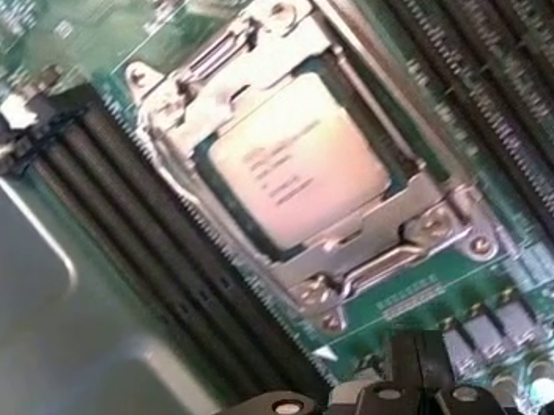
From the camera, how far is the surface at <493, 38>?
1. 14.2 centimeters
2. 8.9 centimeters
1
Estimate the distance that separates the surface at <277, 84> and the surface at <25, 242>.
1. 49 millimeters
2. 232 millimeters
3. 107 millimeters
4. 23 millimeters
3
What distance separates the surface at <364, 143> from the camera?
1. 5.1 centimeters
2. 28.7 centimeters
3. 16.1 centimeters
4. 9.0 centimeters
3
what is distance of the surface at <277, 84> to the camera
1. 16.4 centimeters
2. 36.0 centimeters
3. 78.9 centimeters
1
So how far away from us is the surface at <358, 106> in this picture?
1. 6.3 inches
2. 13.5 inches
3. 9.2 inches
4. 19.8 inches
1
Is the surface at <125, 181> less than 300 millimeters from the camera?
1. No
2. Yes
2
